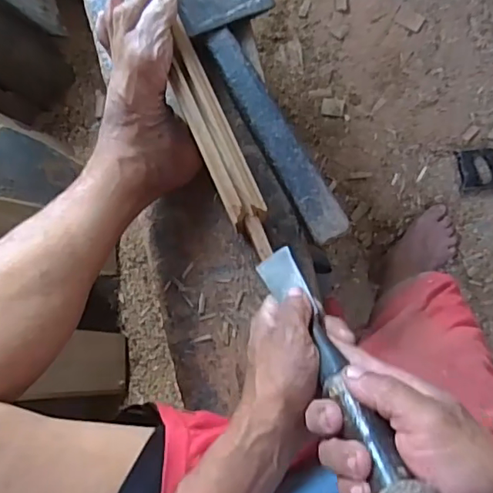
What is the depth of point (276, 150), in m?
0.57
